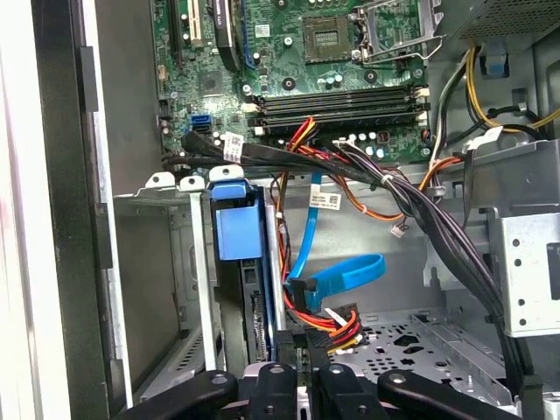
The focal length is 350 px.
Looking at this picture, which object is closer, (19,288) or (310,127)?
(310,127)

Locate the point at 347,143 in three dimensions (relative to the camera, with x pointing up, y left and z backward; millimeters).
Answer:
(57, -57, -282)

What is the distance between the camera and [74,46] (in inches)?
6.39

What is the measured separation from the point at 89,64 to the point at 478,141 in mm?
245

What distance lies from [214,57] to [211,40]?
0.60 inches

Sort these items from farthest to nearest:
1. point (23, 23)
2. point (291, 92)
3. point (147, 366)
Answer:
point (23, 23), point (291, 92), point (147, 366)

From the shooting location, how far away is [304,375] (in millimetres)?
131

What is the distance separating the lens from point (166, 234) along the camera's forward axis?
317 millimetres

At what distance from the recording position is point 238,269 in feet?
0.595

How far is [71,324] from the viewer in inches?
6.31

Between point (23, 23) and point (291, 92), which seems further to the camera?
point (23, 23)

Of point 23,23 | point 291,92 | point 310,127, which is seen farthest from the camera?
point 23,23

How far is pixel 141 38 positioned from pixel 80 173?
17.7cm

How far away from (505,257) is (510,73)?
0.240 m

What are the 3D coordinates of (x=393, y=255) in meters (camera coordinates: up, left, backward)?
(-0.039, -0.110, -0.332)

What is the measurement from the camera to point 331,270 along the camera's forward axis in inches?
8.51

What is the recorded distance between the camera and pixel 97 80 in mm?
167

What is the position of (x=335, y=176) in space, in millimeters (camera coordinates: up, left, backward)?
(30, -46, -275)

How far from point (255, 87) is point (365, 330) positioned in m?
0.243

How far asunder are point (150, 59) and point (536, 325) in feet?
1.110

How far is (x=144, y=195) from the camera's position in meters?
0.187

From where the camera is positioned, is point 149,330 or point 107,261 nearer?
point 107,261

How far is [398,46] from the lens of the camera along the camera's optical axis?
0.298m
